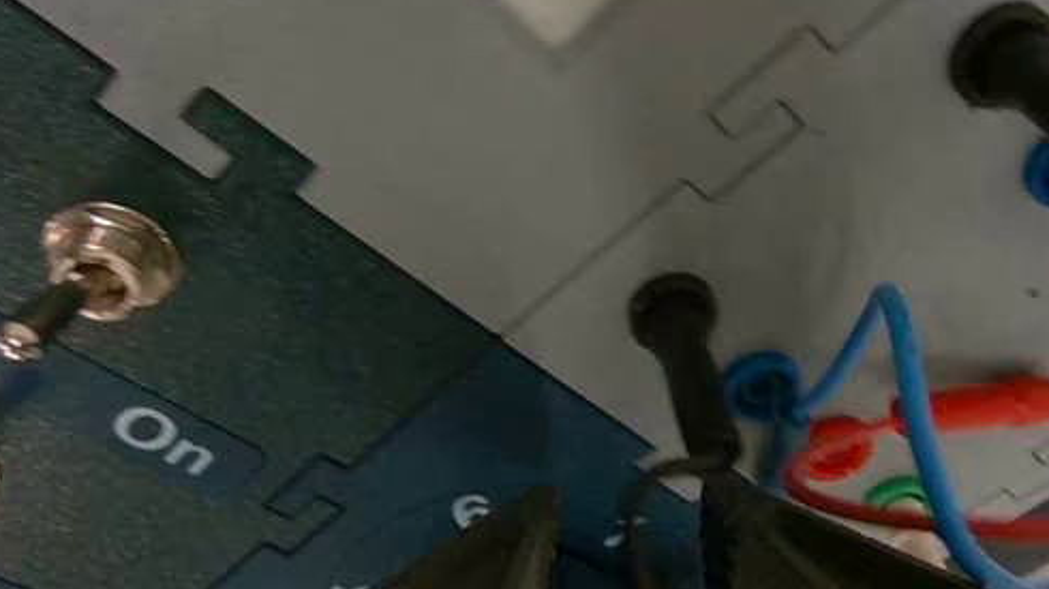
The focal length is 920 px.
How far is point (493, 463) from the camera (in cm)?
15.8
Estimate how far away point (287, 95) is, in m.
0.113
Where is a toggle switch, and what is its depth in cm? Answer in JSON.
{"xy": [110, 251], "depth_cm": 11.7}
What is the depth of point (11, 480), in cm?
14.8
